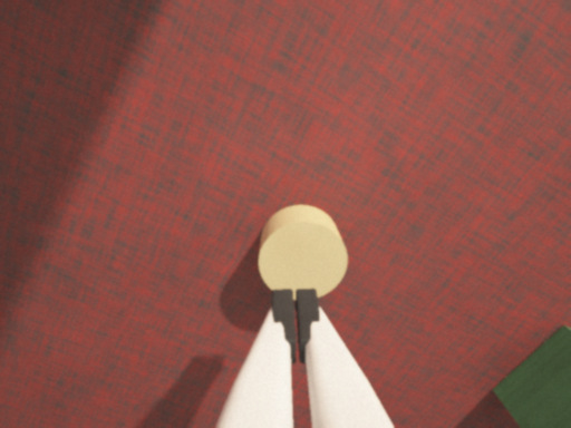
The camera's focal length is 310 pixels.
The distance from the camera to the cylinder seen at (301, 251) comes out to 16.2 cm.
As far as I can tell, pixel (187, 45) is 15.0 cm from the camera.
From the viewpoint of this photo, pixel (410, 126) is 16.6 cm away.
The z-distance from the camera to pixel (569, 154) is 17.4 cm.
